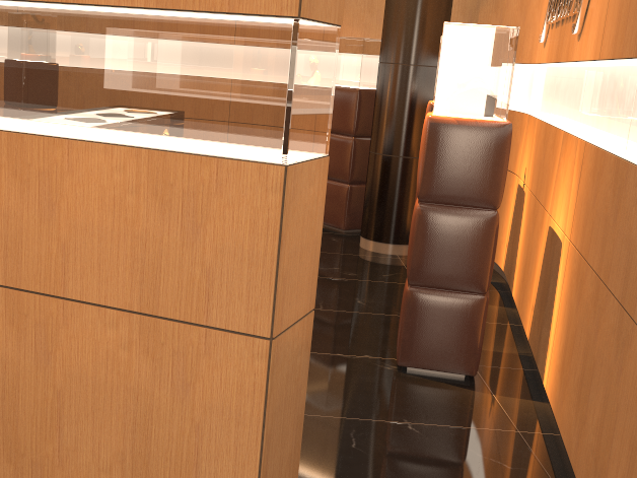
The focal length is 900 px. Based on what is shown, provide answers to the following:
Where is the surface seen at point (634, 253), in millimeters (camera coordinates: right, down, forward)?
(1150, 54, 3396)

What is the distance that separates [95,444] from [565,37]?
4286 millimetres

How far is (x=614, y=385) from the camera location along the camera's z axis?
344 centimetres

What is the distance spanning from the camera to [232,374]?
2.70m

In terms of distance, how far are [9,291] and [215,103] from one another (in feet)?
3.20

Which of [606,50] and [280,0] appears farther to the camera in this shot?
[606,50]

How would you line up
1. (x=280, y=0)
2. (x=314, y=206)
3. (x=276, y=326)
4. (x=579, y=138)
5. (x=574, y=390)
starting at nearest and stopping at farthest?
(x=280, y=0)
(x=276, y=326)
(x=314, y=206)
(x=574, y=390)
(x=579, y=138)

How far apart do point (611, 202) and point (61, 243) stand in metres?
2.33

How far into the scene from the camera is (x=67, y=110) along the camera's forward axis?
274cm

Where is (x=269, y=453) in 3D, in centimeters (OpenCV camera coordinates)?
(-15, 67, 277)

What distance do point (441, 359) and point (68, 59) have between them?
3.21 m

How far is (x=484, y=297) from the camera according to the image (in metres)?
5.20

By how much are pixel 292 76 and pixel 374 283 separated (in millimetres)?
5039

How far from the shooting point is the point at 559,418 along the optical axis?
4.46m

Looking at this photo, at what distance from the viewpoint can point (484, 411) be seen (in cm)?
485

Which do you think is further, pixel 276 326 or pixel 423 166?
pixel 423 166

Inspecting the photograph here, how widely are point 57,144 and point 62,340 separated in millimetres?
637

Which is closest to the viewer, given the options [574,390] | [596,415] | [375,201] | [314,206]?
[314,206]

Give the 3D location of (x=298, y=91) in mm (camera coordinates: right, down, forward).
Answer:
(-57, -414, 2554)

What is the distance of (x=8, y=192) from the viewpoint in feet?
9.34

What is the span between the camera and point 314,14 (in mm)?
2575

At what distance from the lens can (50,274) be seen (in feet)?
9.34

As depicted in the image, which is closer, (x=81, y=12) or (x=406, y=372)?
(x=81, y=12)
